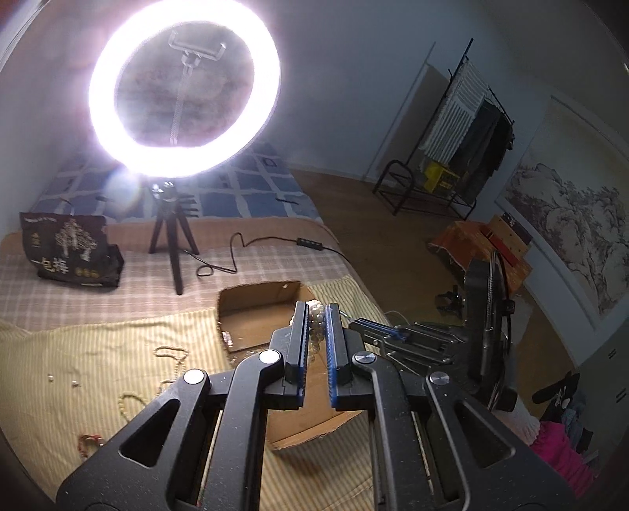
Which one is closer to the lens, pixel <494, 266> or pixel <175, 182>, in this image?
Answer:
pixel <494, 266>
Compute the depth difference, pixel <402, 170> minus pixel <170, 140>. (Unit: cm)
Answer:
approx. 188.5 centimetres
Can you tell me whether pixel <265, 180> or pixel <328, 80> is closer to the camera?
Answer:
pixel <265, 180>
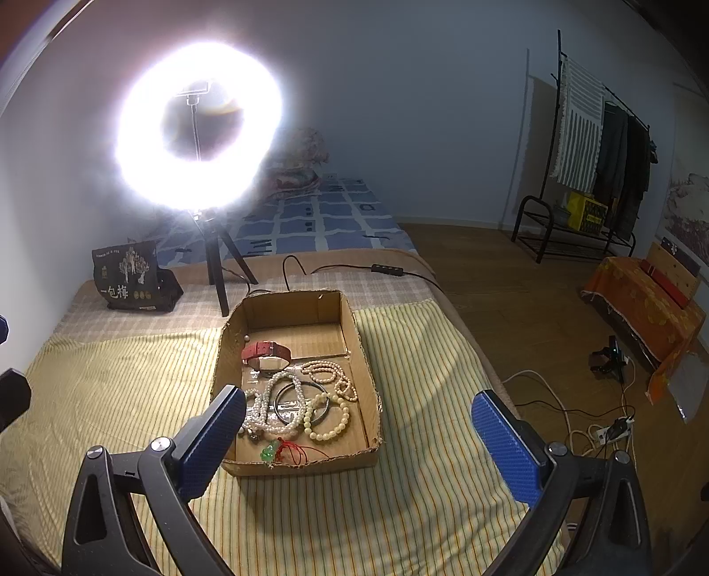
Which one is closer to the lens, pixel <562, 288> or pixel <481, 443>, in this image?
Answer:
pixel <481, 443>
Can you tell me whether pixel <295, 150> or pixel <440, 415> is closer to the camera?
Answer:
pixel <440, 415>
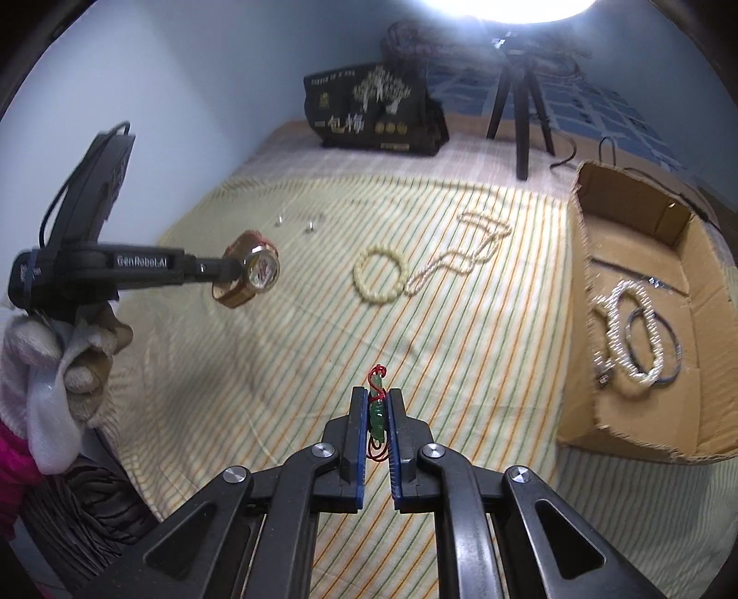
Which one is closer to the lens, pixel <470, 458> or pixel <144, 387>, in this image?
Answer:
pixel <470, 458>
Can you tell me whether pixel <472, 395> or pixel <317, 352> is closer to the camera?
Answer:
pixel <472, 395>
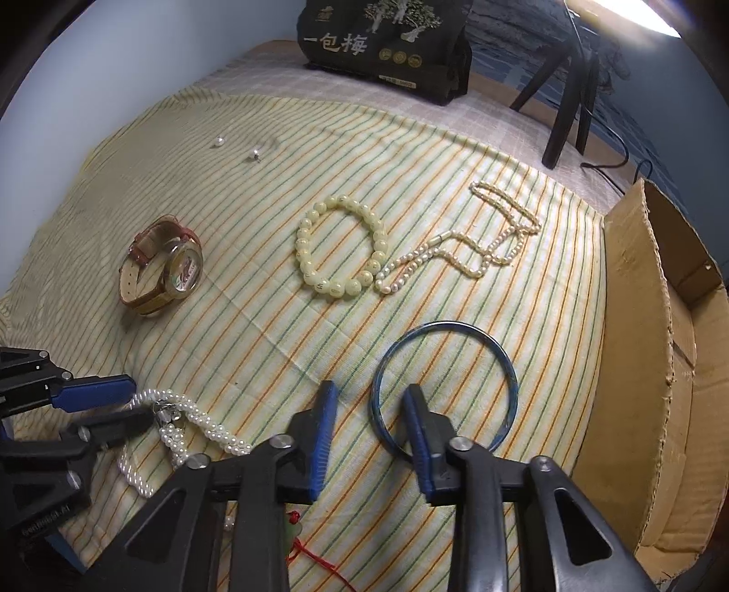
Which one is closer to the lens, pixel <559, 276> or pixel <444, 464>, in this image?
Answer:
pixel <444, 464>
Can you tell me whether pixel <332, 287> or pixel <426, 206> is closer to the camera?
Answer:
pixel <332, 287>
